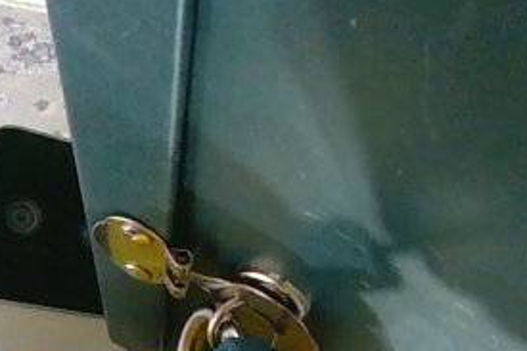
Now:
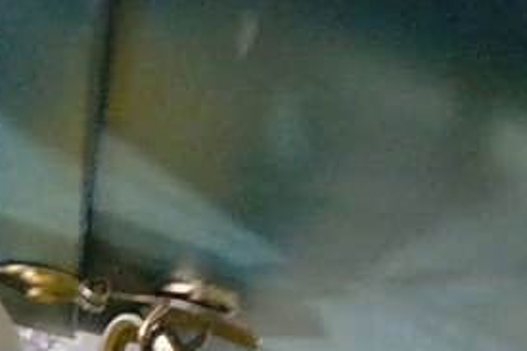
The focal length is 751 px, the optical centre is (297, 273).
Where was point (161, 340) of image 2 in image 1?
moved
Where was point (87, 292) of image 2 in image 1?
moved
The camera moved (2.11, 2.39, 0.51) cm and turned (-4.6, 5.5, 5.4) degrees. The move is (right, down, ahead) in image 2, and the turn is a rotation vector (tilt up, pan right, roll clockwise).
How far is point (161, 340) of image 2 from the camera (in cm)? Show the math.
Match in image 1: it moved, so can't triangulate
Depth by eye: about 10.5 cm
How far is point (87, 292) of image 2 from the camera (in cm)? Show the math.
Match in image 1: it moved, so can't triangulate
Depth by eye: about 10.6 cm
